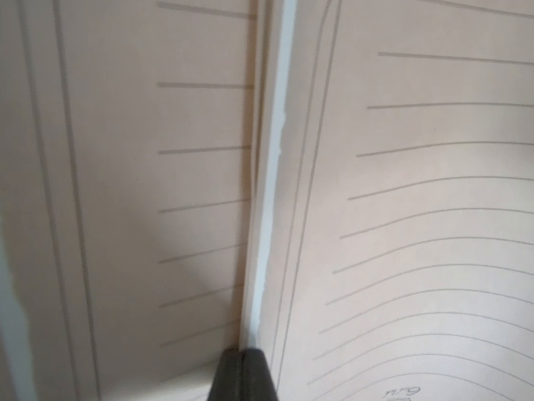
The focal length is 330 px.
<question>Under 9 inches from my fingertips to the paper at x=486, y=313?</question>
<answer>yes</answer>
